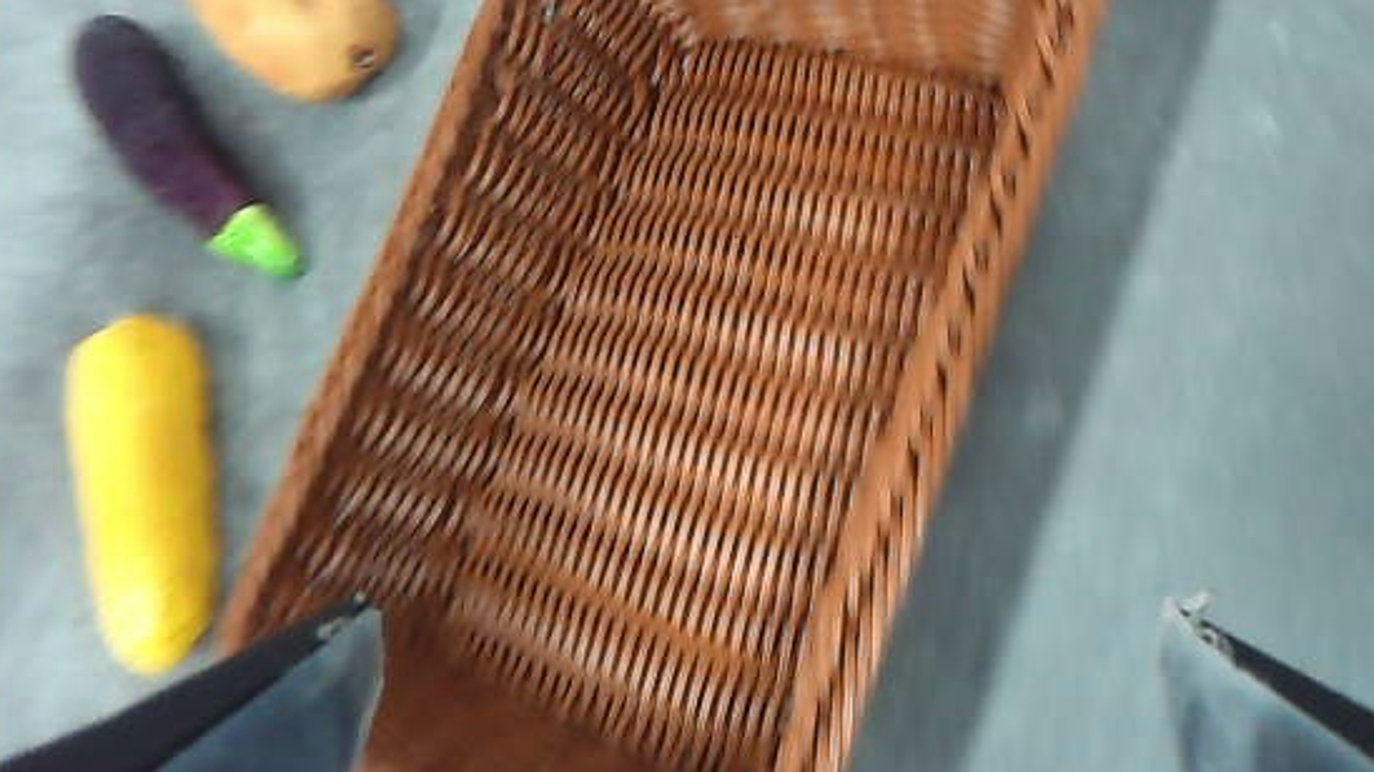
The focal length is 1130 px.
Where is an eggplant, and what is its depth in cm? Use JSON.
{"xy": [131, 88], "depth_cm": 46.0}
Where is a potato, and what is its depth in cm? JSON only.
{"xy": [282, 1], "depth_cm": 41.7}
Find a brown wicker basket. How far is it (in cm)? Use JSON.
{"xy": [620, 454], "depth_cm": 35.9}
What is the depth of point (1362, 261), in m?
0.306
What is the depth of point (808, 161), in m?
0.367
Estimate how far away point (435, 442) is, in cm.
36.1
